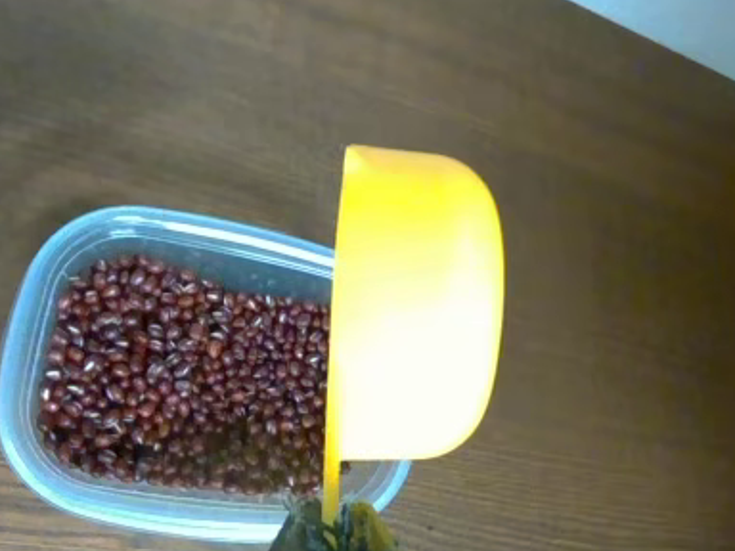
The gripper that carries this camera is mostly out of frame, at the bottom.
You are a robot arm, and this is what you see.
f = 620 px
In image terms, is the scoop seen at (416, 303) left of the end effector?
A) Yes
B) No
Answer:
B
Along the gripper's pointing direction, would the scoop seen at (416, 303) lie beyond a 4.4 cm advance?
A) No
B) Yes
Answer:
A
